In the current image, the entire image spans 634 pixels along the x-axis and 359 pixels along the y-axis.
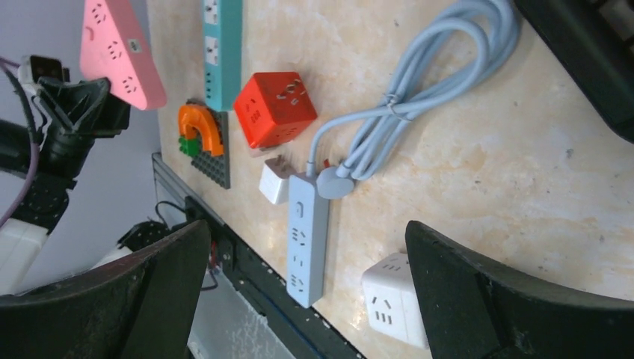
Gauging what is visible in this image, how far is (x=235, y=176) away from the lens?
523 mm

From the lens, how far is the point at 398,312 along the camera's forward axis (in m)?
0.255

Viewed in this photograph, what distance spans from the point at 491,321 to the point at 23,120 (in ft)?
2.697

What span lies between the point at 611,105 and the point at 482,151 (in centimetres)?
7.9

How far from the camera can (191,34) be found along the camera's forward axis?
1.703ft

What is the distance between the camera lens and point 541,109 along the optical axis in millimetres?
202

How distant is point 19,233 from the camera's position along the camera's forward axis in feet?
1.442

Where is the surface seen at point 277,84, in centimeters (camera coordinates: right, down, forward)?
(-4.1, -10.1, 33.4)

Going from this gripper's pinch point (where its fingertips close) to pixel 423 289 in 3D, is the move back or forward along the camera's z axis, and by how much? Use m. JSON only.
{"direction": "back", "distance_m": 0.024}

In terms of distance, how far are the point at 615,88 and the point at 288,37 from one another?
29.1cm

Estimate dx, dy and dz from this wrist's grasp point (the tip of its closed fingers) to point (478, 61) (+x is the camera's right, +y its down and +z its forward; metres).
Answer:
(0.104, -0.095, 0.050)

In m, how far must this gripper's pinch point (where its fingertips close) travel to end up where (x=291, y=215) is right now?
0.236

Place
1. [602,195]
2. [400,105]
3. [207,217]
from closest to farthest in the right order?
[602,195], [400,105], [207,217]

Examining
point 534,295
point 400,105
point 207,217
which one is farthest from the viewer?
point 207,217

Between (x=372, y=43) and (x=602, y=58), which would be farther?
(x=372, y=43)

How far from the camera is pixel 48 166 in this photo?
47.2 cm

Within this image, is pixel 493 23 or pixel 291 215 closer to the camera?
pixel 493 23

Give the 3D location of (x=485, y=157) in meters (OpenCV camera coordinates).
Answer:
(0.123, -0.018, 0.235)

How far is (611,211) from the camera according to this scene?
0.622 feet

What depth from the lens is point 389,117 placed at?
0.838 feet

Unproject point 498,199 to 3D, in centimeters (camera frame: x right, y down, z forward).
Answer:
(13.2, 1.3, 23.5)

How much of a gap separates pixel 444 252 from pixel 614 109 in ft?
0.453

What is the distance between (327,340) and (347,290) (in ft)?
0.335

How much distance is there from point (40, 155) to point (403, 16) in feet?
1.729

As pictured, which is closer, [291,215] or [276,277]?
[291,215]

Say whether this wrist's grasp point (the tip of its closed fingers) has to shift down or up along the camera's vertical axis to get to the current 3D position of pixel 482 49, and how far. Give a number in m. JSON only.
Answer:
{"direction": "up", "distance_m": 0.100}

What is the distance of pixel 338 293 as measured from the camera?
39.9 centimetres
